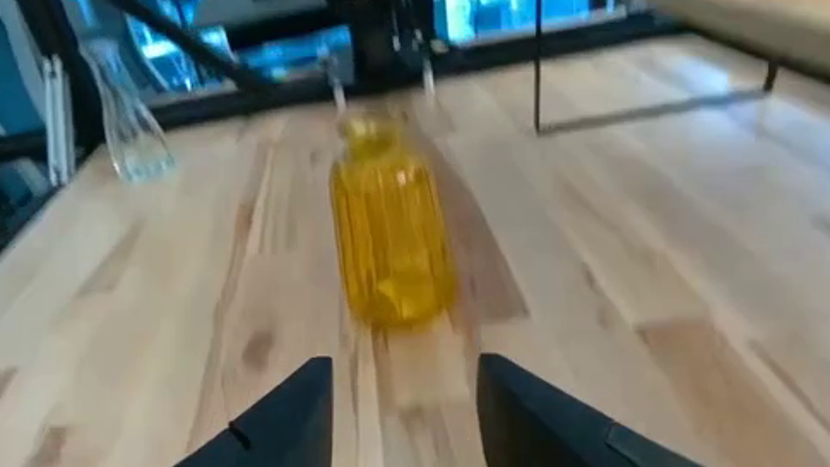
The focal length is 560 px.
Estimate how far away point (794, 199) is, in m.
0.348
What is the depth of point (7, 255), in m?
0.485
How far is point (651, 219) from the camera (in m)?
0.357
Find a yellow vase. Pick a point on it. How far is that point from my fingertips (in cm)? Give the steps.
Where the fingertips would meet: at (407, 378), depth ~ 10.9 cm
Yellow vase: at (391, 231), depth ~ 28.2 cm
Ahead = object depth - fingertip depth = 28.2 - 10.9 = 17.3 cm
Right of the fingertips ~ 0.8 cm
Down from the fingertips ~ -4.5 cm
Total distance = sqrt(ahead**2 + right**2 + down**2) = sqrt(17.3**2 + 0.8**2 + (-4.5)**2) = 17.9 cm
